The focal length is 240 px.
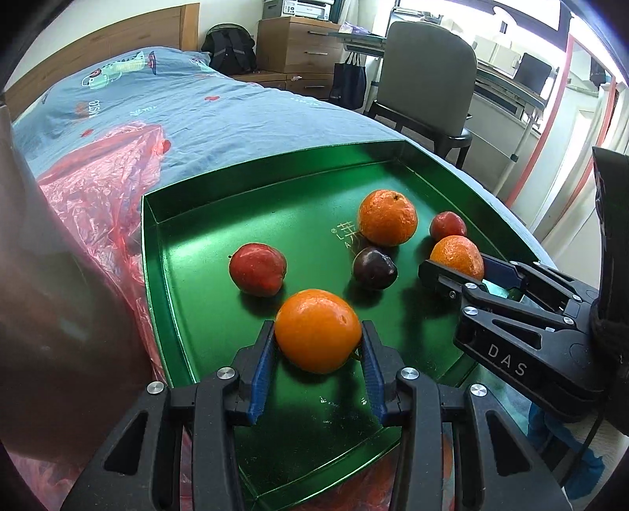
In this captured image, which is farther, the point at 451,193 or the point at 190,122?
the point at 190,122

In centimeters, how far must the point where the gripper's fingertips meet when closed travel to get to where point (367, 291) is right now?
5.0

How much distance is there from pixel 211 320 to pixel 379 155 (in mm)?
252

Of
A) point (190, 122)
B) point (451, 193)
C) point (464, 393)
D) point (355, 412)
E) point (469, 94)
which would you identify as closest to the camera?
point (464, 393)

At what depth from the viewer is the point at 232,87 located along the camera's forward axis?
0.532 meters

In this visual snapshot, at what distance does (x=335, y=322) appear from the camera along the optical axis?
10.0cm

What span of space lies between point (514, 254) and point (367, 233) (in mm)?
171

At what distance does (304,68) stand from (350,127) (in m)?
1.364

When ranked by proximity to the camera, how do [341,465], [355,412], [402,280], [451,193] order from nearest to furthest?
[341,465], [355,412], [402,280], [451,193]

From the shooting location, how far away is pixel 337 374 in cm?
12.5

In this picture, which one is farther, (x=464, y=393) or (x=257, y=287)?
(x=257, y=287)

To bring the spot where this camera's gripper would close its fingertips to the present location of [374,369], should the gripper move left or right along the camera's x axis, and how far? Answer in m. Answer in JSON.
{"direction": "right", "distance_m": 0.023}

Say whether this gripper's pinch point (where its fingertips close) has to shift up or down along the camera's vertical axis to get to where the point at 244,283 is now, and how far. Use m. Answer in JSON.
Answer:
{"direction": "up", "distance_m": 0.025}

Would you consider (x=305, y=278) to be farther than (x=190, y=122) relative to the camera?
No

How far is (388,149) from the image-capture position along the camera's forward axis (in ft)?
0.858

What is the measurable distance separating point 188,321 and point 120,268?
70 millimetres

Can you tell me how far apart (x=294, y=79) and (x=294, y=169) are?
1.473 metres

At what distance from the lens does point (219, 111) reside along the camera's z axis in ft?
1.187

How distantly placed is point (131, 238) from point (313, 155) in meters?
0.184

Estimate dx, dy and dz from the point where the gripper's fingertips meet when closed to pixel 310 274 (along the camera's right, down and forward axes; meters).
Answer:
(-0.003, -0.029, 0.033)

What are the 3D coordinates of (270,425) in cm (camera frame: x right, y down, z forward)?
(-2.3, 8.2, 10.3)

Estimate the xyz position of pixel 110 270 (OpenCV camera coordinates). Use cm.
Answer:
(-14.2, 0.3, 12.2)

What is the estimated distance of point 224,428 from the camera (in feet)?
0.172

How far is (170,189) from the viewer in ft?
0.535

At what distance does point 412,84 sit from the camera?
0.702 metres

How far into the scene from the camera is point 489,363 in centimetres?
7.5

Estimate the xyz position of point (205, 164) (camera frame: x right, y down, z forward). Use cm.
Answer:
(-11.9, -10.9, 22.5)
